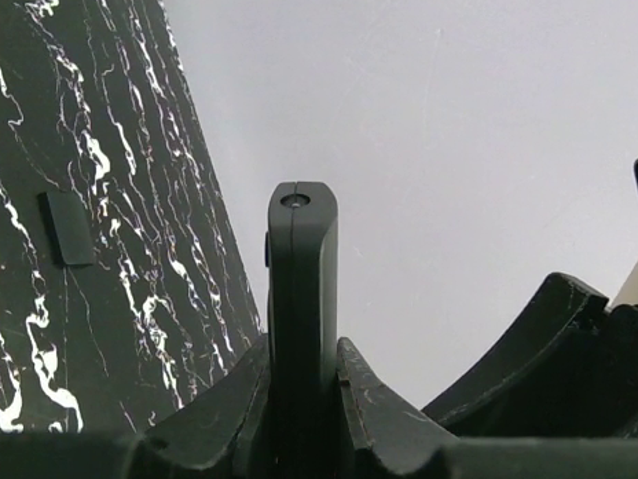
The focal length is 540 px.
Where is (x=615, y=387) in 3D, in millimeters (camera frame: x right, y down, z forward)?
(94, 47, 166)

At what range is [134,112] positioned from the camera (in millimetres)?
561

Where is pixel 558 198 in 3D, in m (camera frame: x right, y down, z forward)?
(0.315, -0.053, 0.711)

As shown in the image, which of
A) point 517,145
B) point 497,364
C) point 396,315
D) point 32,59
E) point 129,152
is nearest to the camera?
point 497,364

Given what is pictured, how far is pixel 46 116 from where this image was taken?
42.2 cm

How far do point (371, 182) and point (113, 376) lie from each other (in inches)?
18.21

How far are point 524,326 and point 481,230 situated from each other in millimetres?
571

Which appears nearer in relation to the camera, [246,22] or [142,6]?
[142,6]

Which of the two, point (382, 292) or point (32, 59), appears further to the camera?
point (382, 292)

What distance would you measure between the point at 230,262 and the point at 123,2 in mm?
322

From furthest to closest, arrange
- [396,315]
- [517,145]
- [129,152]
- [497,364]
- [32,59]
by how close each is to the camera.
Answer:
[396,315] > [517,145] > [129,152] > [32,59] > [497,364]

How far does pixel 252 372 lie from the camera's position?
0.111 m

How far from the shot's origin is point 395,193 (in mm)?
755

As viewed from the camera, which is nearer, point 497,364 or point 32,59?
point 497,364

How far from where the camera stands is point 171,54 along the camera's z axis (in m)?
0.699

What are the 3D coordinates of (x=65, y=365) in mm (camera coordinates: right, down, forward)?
(-175, 87, 361)

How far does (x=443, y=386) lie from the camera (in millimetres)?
769

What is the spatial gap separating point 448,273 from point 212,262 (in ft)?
1.077

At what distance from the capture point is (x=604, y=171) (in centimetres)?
69.6

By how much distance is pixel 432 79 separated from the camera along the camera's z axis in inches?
28.76

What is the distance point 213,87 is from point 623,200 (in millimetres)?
575

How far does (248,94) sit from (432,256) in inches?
13.77

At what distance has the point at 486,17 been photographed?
0.709 metres
